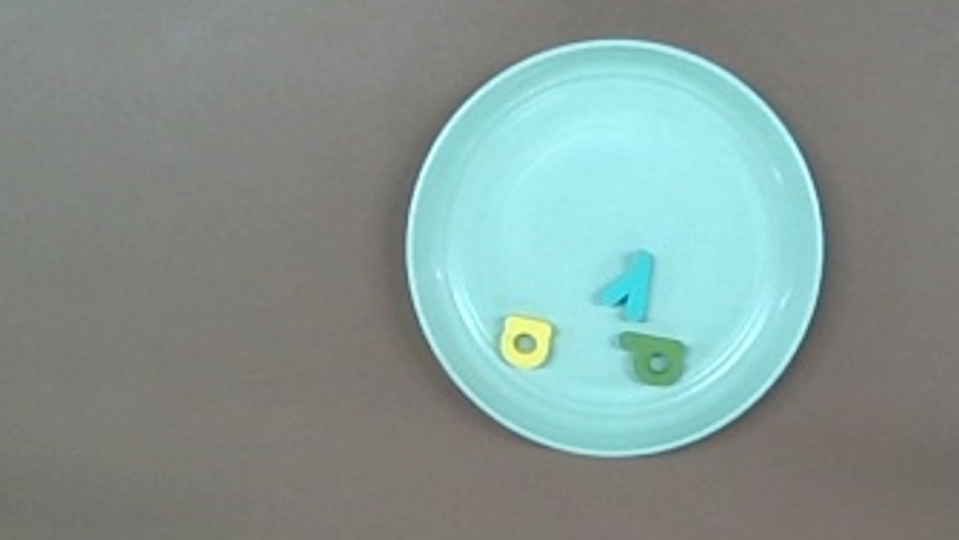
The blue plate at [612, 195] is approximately 7.8 inches in width.
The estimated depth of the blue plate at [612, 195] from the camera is 21.4 inches.
